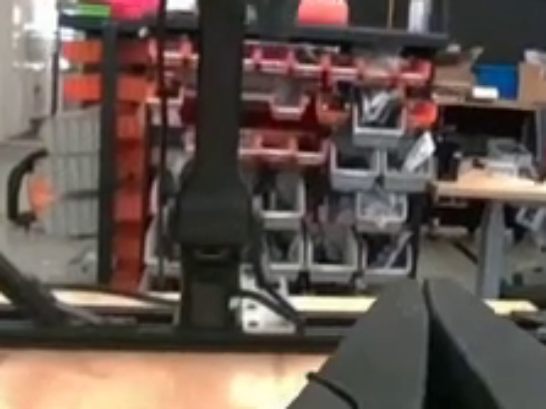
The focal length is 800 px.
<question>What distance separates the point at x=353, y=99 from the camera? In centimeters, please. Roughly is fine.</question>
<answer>220</answer>
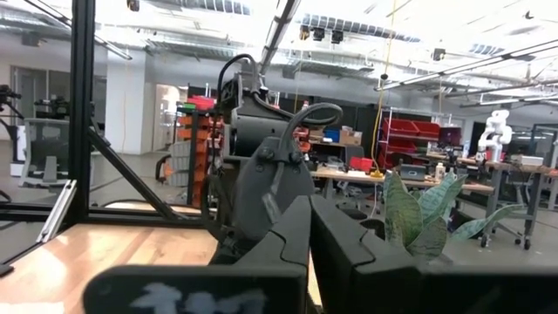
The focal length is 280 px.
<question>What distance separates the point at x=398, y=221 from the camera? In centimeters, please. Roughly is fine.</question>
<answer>39</answer>
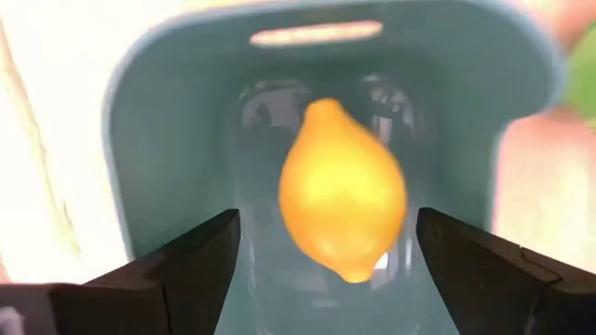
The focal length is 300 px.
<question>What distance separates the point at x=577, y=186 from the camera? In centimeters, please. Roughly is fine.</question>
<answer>12</answer>
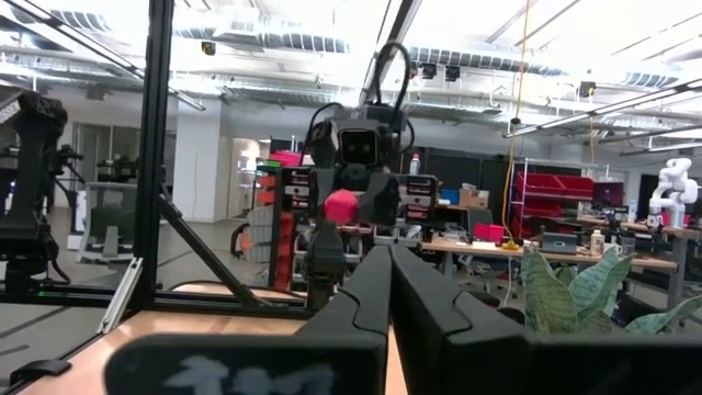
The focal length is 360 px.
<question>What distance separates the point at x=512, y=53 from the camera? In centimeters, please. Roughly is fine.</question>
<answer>357</answer>
